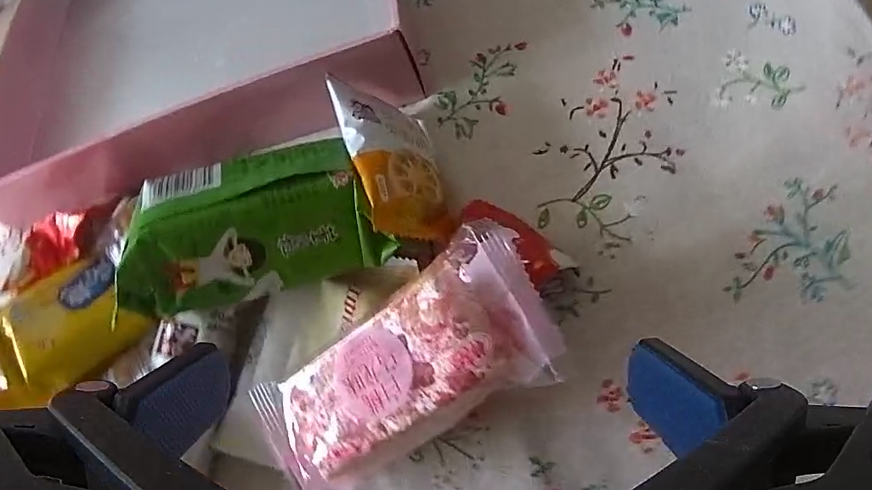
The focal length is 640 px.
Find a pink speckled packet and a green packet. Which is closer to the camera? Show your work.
Pink speckled packet: pixel (415, 365), depth: about 16.9 cm
Green packet: pixel (253, 233), depth: about 20.4 cm
Comparison: 16.9 < 20.4
Closer: pink speckled packet
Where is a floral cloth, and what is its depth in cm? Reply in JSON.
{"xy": [729, 51], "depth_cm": 23.9}
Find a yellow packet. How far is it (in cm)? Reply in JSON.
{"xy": [66, 318], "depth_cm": 22.7}
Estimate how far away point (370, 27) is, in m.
0.298
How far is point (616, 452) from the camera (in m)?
0.186
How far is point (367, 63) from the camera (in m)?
0.245
